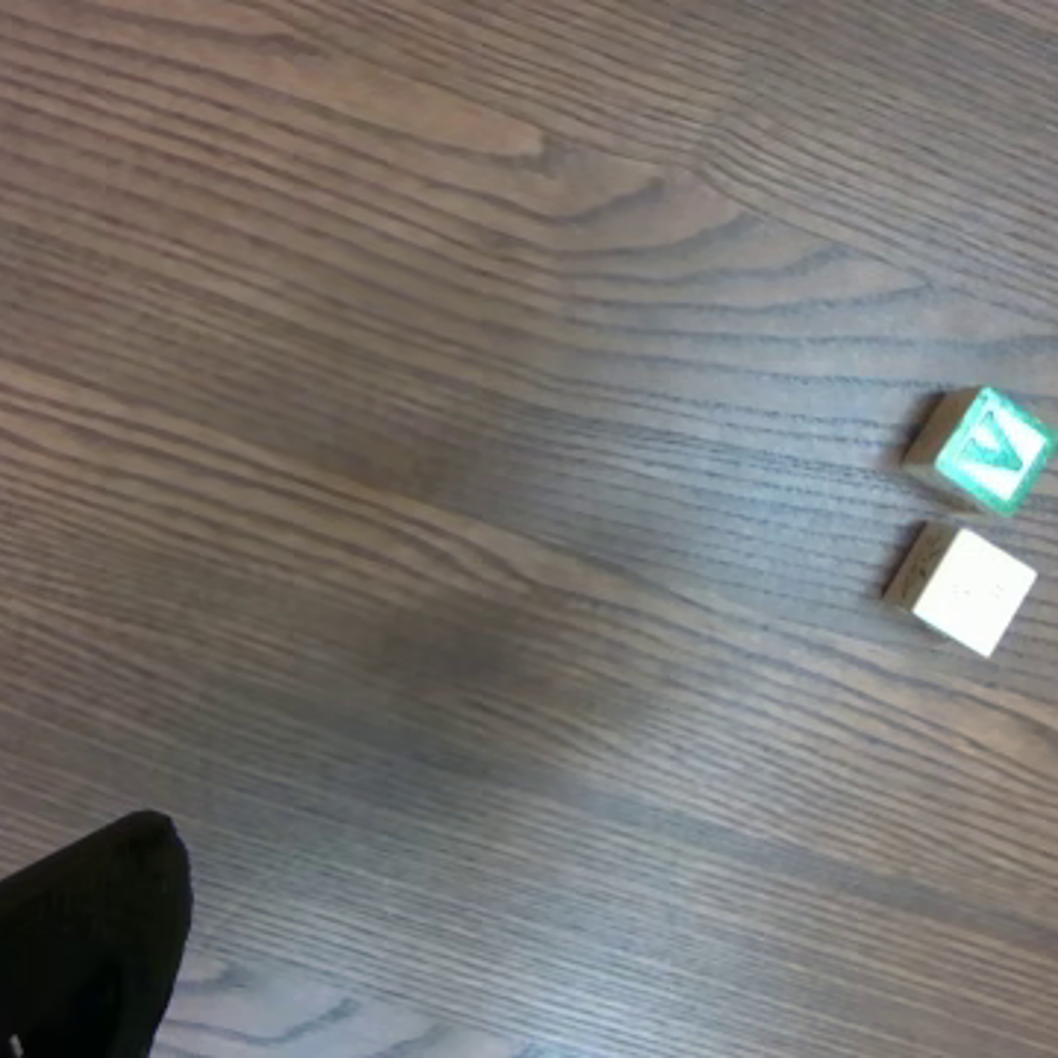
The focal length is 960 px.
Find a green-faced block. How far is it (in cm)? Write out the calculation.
Location: (980, 454)
Edge pixels: (954, 493), (1011, 403)
Span in pixels = √((1011 − 954)² + (493 − 403)²) = 107 px
Actual span ≈ 3.2 cm
Depth = focal length × actual span ÷ span in pixels = 960 × 3.2 ÷ 107 = 28.7 cm
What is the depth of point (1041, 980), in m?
0.333
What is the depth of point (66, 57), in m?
0.283
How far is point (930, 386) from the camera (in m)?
0.314
